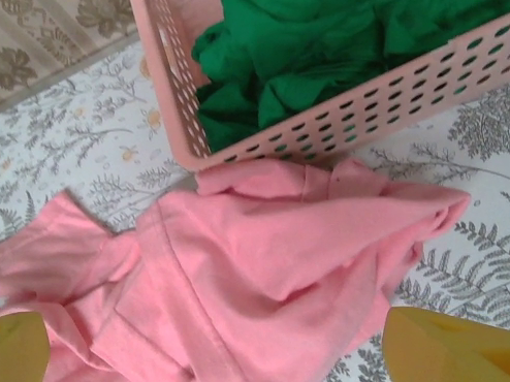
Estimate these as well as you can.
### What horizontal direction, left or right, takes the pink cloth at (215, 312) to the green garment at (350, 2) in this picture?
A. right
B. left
A

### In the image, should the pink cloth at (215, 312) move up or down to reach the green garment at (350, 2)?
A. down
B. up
B

